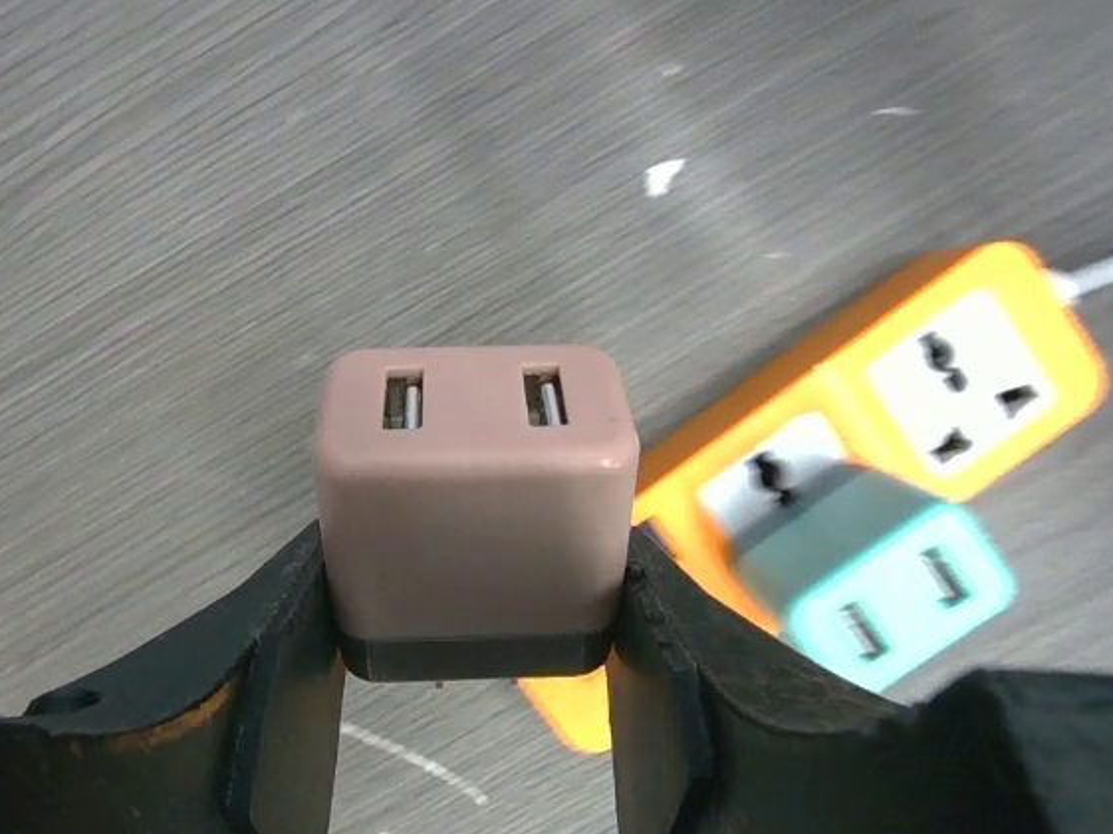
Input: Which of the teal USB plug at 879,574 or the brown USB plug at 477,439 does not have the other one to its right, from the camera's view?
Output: the teal USB plug
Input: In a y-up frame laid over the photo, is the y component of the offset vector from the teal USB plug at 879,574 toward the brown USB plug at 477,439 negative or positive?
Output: positive
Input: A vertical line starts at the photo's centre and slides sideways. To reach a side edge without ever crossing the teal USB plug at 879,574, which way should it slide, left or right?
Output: left
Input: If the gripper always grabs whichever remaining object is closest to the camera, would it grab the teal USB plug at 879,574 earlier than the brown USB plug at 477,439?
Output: no
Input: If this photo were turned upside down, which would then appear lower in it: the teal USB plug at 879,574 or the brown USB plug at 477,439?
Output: the brown USB plug
